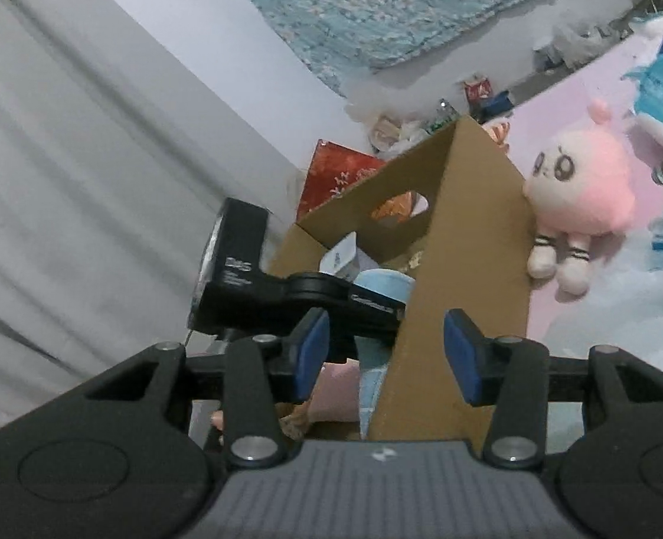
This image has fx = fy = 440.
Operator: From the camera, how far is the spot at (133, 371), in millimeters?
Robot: Looks like 85 millimeters.
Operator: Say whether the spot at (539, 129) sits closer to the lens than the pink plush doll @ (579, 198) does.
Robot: no
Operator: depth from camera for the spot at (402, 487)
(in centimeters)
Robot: Looks like 5.4 centimeters.
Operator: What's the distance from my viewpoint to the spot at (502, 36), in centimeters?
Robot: About 146.9 centimeters.
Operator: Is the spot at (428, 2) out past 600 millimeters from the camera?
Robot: yes
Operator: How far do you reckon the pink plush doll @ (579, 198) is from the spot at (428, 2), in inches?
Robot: About 60.6 inches apart.
